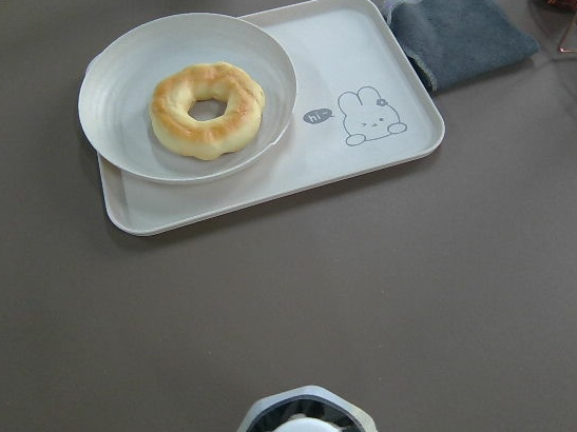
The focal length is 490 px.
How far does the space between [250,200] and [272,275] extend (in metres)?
0.07

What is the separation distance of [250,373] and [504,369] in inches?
7.26

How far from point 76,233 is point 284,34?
11.34 inches

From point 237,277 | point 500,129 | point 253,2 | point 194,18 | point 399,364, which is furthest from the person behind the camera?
point 253,2

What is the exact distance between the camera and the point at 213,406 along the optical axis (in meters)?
0.35

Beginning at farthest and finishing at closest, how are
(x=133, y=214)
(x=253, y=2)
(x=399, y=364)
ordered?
(x=253, y=2)
(x=133, y=214)
(x=399, y=364)

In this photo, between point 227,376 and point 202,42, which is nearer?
point 227,376

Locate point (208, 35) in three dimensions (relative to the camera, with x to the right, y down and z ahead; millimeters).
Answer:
(-81, -183, 503)

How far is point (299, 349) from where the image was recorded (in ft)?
1.19

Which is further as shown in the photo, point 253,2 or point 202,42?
point 253,2

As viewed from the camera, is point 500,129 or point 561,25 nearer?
point 500,129

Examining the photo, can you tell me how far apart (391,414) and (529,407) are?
9.6 centimetres

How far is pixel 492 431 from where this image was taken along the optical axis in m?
0.33

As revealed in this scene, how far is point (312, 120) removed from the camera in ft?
1.52

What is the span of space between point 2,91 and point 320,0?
0.34m

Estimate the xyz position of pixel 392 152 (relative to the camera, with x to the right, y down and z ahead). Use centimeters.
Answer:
(9.4, -5.8, 44.3)

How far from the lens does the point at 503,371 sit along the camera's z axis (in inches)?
13.77

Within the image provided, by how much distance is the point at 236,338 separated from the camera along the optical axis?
1.208ft

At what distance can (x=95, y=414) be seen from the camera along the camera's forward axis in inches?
13.62

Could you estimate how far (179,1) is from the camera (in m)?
0.55

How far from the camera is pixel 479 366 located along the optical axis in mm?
352

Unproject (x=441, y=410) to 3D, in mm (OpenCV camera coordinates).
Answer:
(107, 136, 339)

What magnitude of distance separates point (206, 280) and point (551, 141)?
1.089ft
